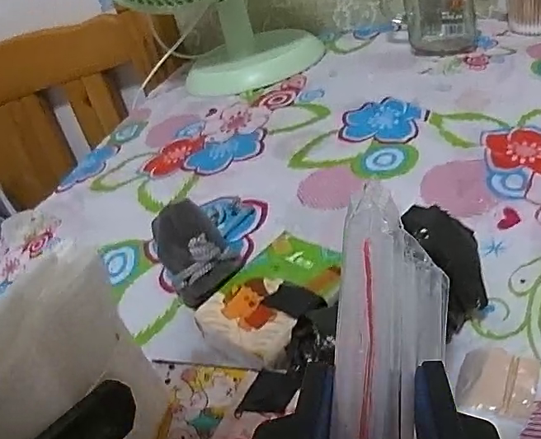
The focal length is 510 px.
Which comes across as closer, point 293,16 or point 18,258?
point 18,258

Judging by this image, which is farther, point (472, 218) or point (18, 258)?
point (18, 258)

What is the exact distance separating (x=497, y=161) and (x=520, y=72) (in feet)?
0.570

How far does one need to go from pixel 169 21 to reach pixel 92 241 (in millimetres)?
447

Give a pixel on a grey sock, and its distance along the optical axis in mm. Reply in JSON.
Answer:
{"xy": [195, 250], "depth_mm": 258}

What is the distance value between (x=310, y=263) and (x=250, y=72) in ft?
1.135

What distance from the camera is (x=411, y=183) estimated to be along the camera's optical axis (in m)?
0.326

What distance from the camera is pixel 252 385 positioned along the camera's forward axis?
0.624ft

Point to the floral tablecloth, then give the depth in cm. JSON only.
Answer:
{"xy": [459, 131], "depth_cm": 36.2}

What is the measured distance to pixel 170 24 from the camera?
0.708 metres

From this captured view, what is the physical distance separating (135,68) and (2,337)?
2.207 ft

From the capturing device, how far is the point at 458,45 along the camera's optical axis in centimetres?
48.7

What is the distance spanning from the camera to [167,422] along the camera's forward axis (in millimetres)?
197

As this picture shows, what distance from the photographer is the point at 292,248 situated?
266 mm

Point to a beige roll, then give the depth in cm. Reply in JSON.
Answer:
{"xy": [496, 382], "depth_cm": 17.0}

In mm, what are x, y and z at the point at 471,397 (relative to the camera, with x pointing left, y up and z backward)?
(-73, -67, -171)

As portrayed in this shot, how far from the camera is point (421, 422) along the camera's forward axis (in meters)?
0.098

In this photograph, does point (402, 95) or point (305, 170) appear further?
point (402, 95)

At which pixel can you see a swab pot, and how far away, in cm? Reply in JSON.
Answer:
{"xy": [533, 3], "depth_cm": 48.6}

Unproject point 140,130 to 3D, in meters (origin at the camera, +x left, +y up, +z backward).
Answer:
(0.145, 0.097, -0.544)

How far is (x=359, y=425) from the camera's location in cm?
10.6
